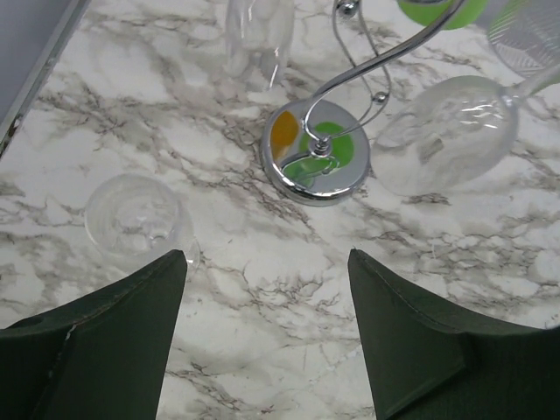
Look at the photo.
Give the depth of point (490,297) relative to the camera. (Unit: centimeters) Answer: 44.7 centimeters.
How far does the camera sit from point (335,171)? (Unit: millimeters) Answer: 432 millimeters.
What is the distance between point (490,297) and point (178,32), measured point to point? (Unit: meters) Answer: 0.552 meters.
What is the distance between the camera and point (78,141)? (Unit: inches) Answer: 15.9 inches.
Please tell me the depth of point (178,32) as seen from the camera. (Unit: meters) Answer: 0.469 meters.
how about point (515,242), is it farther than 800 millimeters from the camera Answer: No.
